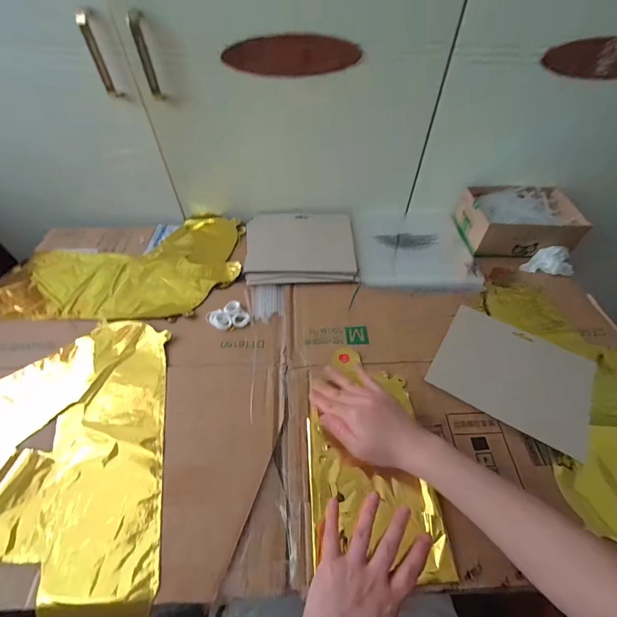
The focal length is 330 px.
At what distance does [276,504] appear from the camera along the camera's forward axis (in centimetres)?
36.3

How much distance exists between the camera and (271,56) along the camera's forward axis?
46.1 centimetres

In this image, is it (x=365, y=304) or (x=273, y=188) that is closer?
(x=365, y=304)

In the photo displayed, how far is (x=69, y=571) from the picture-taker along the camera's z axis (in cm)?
32.3

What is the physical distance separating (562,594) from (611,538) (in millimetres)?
133

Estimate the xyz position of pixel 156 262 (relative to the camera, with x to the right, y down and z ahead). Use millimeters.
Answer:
(-275, -83, 588)

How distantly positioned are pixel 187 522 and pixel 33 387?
28.3cm

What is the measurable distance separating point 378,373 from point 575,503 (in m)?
0.255

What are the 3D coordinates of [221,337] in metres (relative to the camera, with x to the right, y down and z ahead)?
(-0.131, 0.043, 0.488)

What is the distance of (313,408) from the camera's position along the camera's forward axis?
42.1cm

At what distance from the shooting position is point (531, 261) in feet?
1.953

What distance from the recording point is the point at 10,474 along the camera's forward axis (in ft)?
1.212

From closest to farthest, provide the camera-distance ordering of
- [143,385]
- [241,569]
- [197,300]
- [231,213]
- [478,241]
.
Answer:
[241,569] → [143,385] → [197,300] → [478,241] → [231,213]

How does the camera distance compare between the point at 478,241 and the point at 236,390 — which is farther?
the point at 478,241

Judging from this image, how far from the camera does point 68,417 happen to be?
1.343 feet

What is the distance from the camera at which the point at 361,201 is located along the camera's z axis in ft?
2.327

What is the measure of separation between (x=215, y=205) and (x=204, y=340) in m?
0.340

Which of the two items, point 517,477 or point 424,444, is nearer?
point 424,444

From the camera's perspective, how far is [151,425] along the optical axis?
0.405 meters

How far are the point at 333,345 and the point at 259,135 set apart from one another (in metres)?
0.466

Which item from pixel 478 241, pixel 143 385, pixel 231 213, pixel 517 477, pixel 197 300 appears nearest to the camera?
pixel 517 477

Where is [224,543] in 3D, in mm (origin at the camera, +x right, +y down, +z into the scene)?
(-88, 246, 341)

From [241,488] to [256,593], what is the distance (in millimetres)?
94
